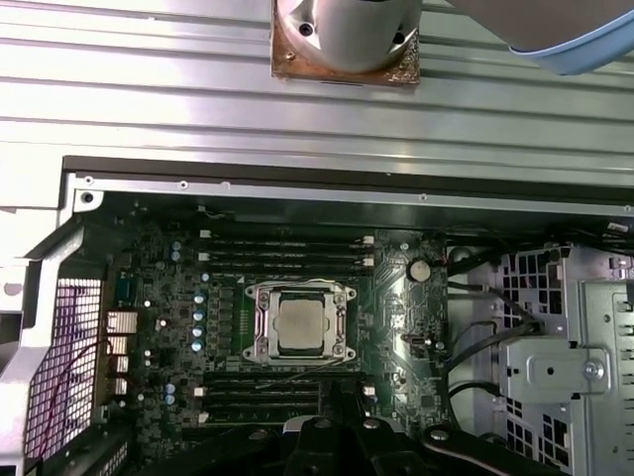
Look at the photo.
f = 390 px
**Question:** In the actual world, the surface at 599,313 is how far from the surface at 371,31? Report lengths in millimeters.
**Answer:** 312 mm.

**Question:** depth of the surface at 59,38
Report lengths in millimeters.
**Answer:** 392 mm.

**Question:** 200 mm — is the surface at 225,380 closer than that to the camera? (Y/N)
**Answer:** N.

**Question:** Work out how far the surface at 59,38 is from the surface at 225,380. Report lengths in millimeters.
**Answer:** 376 mm.

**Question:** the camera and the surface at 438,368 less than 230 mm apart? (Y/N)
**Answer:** N.

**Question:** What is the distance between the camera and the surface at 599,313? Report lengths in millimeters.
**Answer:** 316 mm.

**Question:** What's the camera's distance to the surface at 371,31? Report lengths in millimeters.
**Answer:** 357 mm.

